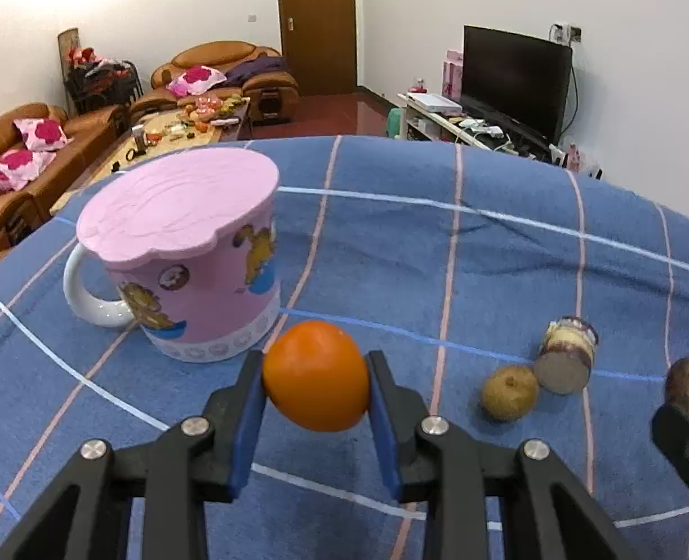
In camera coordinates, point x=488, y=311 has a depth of 7.4 inches.
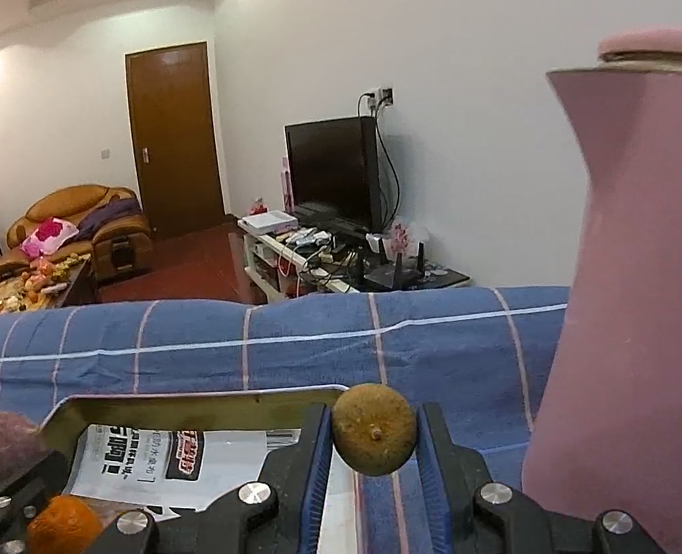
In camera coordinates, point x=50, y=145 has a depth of 126.9 inches.
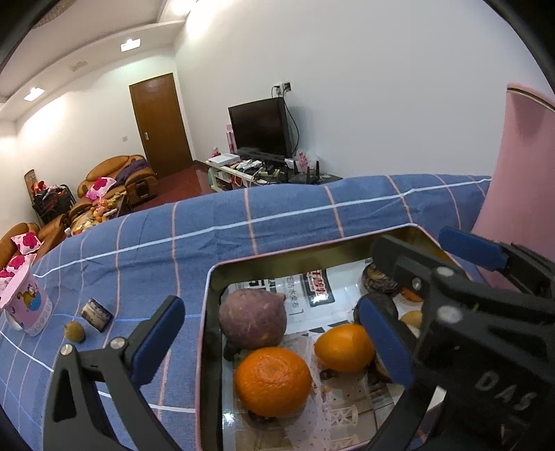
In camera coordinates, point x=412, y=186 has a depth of 8.5 inches.
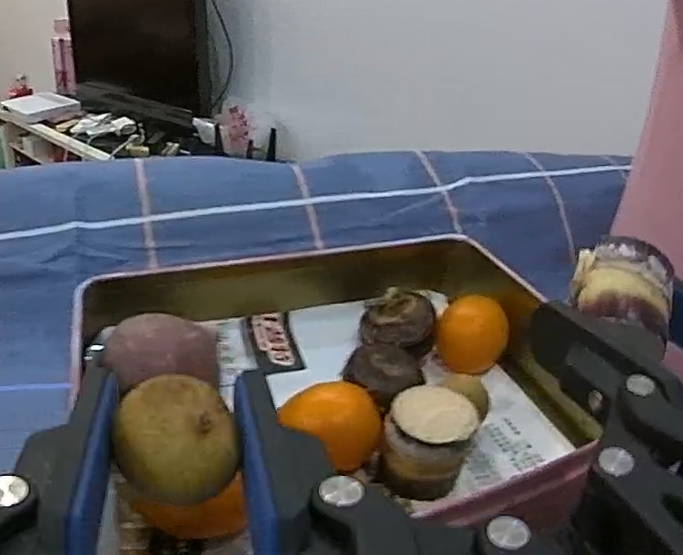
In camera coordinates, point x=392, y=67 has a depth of 48.8 inches.
